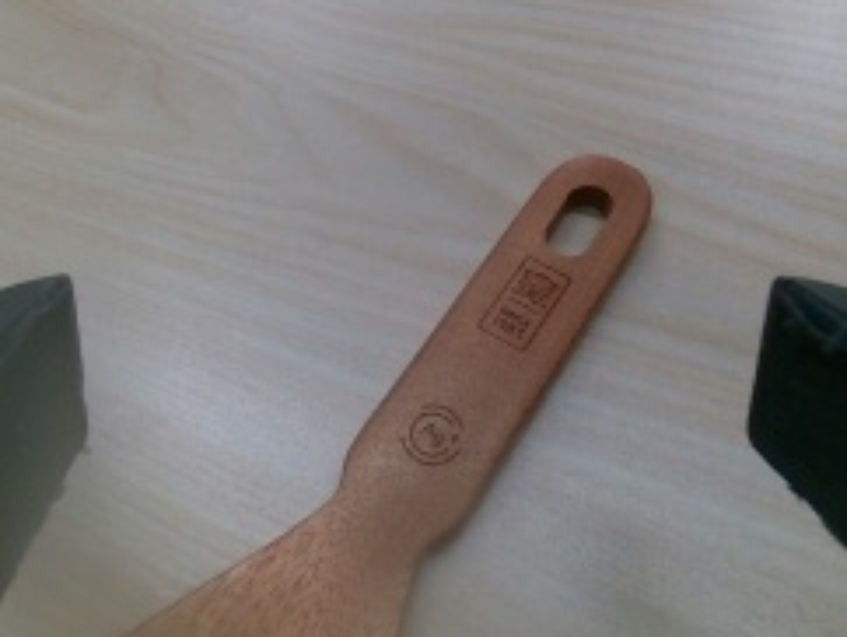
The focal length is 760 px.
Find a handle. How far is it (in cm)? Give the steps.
Location: (439, 435)
Endpoints: (447, 318), (547, 383)
Span in pixels = √((547 - 447)² + (383 - 318)²) = 119 px
True span ≈ 2.3 cm
Distance = focal length × true span / span in pixels = 760 × 2.3 / 119 = 14.7 cm
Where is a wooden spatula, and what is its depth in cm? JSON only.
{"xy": [295, 617], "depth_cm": 12.8}
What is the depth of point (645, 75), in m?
0.189
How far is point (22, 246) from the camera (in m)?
0.187
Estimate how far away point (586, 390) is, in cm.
14.9
